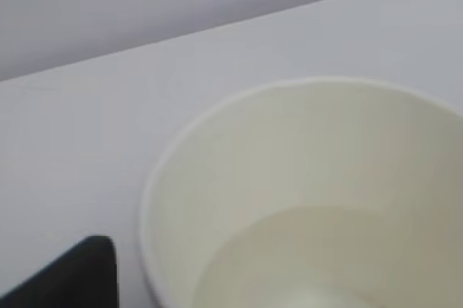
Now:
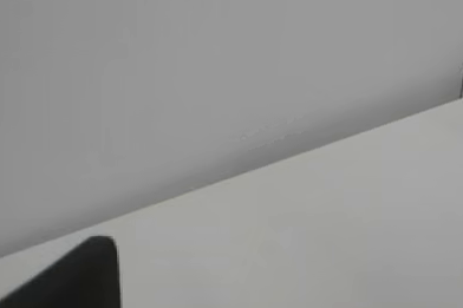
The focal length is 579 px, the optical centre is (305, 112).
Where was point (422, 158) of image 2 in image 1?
[452, 7]
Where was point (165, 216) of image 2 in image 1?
[159, 56]
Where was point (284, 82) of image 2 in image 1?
out of view
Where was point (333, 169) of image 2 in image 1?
[351, 16]
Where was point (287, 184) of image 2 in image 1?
[299, 29]
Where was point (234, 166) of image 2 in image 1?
[237, 13]
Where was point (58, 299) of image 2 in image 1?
on the gripper
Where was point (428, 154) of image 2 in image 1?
[459, 3]
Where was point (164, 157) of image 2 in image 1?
out of view
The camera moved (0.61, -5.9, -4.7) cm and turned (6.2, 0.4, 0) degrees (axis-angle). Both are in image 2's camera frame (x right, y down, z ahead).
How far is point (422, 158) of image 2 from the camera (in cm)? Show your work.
In image 1: (452, 7)
Lens distortion: small
Without the rotation = (452, 7) rotated by (-6.2, -0.4, 0) degrees = (446, 71)
Disparity in y = 71 - 158 = -87 px
Pixels from centre = 71 - 112 = -41 px
Depth = (focal length * move down - pixels from centre * move ahead) / disparity = (579 * (-5.9) - (-41) * (-4.7)) / (-87) = (-3416.1 - 192.7) / (-87) = -3608.8 / (-87) = 41.5 cm
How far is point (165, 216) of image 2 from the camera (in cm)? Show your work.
In image 1: (159, 56)
Lens distortion: small
Without the rotation = (159, 56) rotated by (-6.2, -0.4, 0) degrees = (155, 119)
Disparity in y = 119 - 216 = -97 px
Pixels from centre = 119 - 112 = 7 px
Depth = (focal length * move down - pixels from centre * move ahead) / disparity = (579 * (-5.9) - 7 * (-4.7)) / (-97) = (-3416.1 - (-32.9)) / (-97) = -3383.2 / (-97) = 34.9 cm
